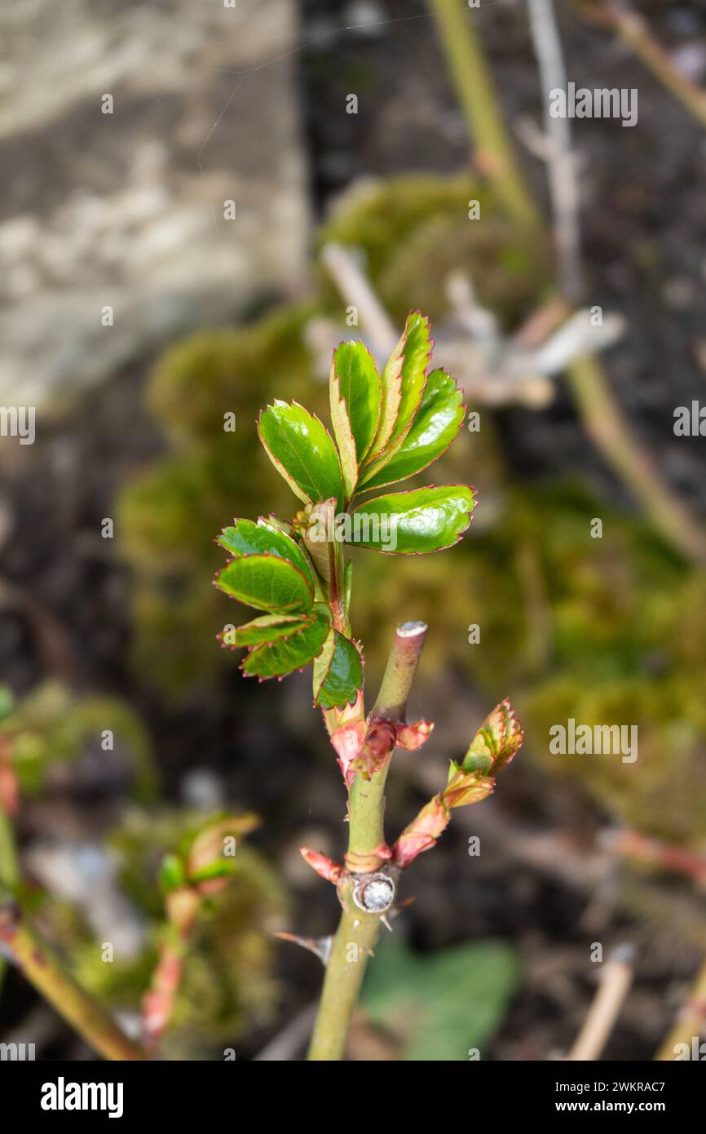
Quick check: how far is the green stem at 362,848 from the young plant sprout at 322,624? Roughly is fine. Use a full sentence.
=> The distance of the green stem at 362,848 from the young plant sprout at 322,624 is about 4 cm.
How far into the scene is the surface at 302,444, counting from the camera? Roughly is fine. Use a full sentence.
=> Seen from the camera, the surface at 302,444 lies at a depth of 25 cm.
How far away does the emerging bud at 464,781 sit from the point where this was shot? Roughly is fine. Use a full sentence.
=> The emerging bud at 464,781 appears at a camera distance of 26 cm.
Camera distance of the green stem at 362,848? Roughly is fine. Use a full sentence.
=> Measured from the camera, the green stem at 362,848 is 26 cm away.
What distance separates the young plant sprout at 322,624 from the camera? Roughly is fine. Use a full sentence.
=> The camera is separated from the young plant sprout at 322,624 by 24 cm.
